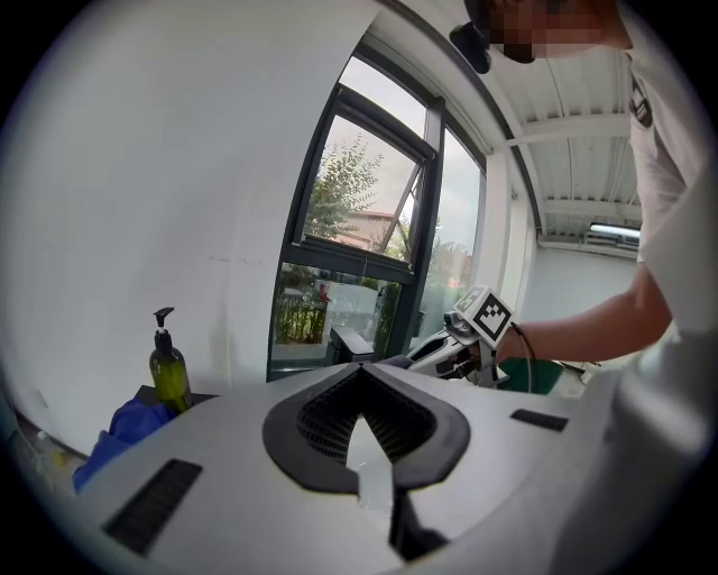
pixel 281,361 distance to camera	81.5 cm
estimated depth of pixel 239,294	33.2 cm
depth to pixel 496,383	21.1 cm
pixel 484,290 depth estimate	22.2 cm
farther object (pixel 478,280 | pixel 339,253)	pixel 478,280
